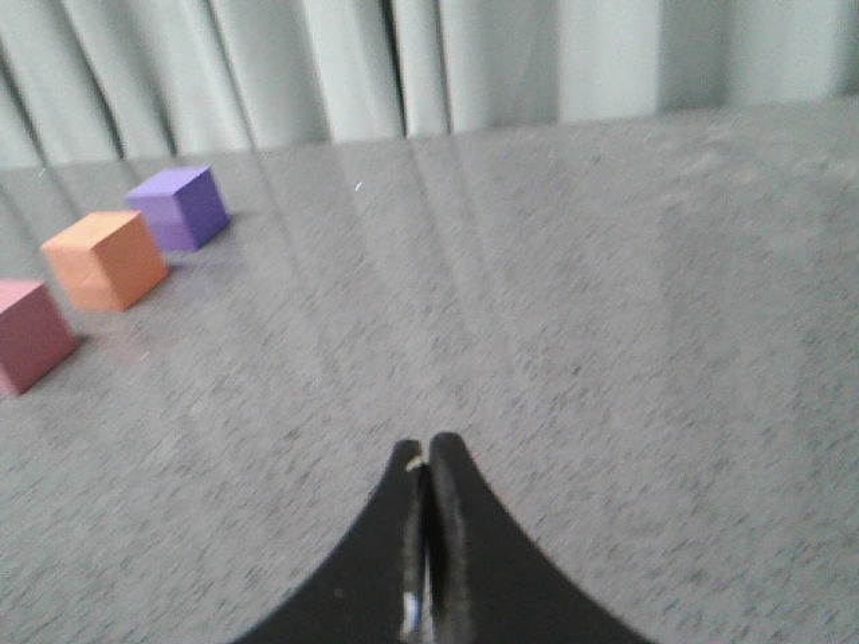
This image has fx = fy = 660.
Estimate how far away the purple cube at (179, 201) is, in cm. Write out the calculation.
Physical span ≈ 8.5 cm
Opposite edges: (159, 173), (207, 240)
Span in pixels = √((207 - 159)² + (240 - 173)²) = 82 px
Distance = focal length · physical span / span in pixels = 660 · 8.5 / 82 = 68.4 cm
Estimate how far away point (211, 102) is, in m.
0.873
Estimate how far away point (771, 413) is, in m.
0.309
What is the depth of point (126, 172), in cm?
96.5
